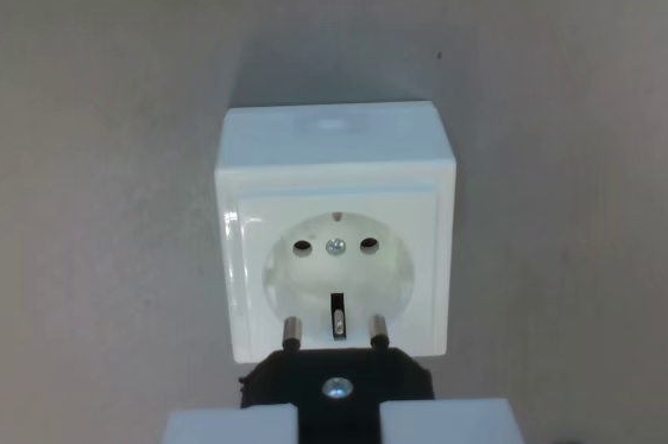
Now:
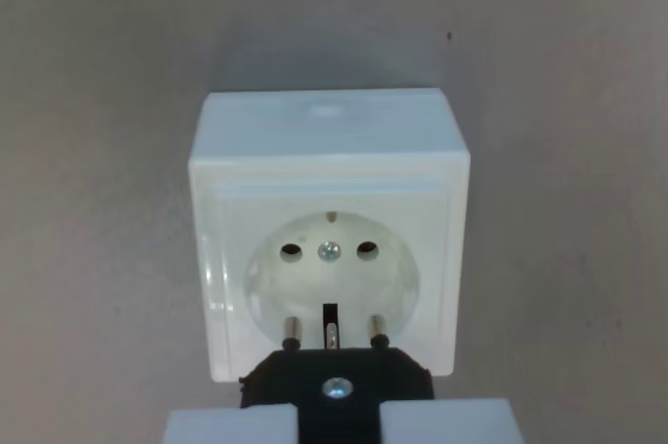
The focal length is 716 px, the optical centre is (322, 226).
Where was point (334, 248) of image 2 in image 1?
[340, 244]
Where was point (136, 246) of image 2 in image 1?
[164, 244]
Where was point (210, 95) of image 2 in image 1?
[230, 110]
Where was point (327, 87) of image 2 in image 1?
[332, 101]
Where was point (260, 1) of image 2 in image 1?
[273, 28]
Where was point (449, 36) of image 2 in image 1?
[440, 55]
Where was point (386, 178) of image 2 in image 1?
[384, 184]
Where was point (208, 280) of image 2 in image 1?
[231, 277]
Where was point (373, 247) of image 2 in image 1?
[375, 243]
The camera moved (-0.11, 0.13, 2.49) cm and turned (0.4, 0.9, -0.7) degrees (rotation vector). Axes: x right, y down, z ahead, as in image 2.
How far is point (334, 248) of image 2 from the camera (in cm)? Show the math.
Match in image 1: (340, 244)
Lens distortion: small
Corrected for the turn = (340, 244) rotated by (-0.4, -0.9, 0.7) degrees = (329, 249)
Disparity in x = 329 - 334 = -5 px, too small to triangulate
Depth ~ 17.4 cm
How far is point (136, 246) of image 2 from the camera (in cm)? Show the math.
Match in image 1: (164, 244)
Lens distortion: small
Corrected for the turn = (164, 244) rotated by (-0.4, -0.9, 0.7) degrees = (152, 247)
Disparity in x = 152 - 136 = 16 px
Pixels from centre = 152 - 322 = -170 px
Depth = (focal length * move right - pixels from centre * move ahead) / disparity = (716 * (-0.11) - (-170) * 2.49) / 16 = (-78.76 - (-423.3)) / 16 = 344.54 / 16 = 21.5 cm
